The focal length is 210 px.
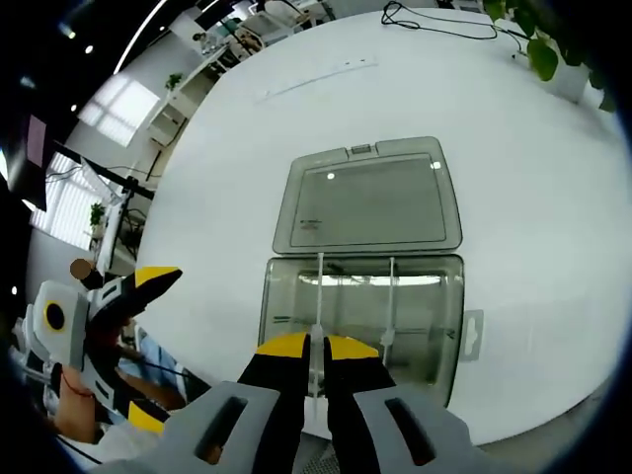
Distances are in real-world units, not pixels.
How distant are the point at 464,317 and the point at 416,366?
68 millimetres

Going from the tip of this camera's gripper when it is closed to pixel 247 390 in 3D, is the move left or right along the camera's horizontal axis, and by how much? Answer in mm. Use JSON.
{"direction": "left", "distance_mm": 26}

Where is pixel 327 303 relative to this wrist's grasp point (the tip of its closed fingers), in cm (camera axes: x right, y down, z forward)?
(0.6, -0.3, 6.9)

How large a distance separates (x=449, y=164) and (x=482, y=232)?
80mm

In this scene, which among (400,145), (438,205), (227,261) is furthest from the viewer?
(227,261)

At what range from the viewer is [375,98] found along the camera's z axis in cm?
24.7

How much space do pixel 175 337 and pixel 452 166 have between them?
49.5 cm

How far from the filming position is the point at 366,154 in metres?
0.194

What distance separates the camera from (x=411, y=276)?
0.167 meters

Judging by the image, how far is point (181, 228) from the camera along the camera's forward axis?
14.66 inches

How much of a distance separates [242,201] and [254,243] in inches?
3.10

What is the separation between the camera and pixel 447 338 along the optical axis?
0.437 ft

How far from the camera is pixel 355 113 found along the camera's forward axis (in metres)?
0.254

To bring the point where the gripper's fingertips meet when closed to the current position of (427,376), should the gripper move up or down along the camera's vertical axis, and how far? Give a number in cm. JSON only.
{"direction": "down", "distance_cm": 5.3}

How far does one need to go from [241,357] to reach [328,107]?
381 mm

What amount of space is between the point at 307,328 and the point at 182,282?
0.267 m

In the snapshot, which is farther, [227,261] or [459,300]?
[227,261]

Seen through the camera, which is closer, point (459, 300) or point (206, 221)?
point (459, 300)

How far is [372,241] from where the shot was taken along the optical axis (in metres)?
0.164

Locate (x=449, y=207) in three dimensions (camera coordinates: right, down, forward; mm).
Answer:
(105, -27, 139)

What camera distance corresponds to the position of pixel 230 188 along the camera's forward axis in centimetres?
32.4

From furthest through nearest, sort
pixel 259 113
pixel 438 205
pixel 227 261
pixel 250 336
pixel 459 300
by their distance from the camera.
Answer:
pixel 259 113 > pixel 227 261 > pixel 250 336 > pixel 438 205 > pixel 459 300

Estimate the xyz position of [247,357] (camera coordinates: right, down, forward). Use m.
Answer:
(-0.084, 0.142, 0.218)

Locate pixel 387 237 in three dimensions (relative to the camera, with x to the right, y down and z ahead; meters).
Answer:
(0.056, -0.004, 0.160)

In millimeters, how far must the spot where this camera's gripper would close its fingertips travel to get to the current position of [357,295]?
69

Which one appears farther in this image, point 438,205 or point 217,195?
point 217,195

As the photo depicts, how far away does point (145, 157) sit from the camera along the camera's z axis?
3.173m
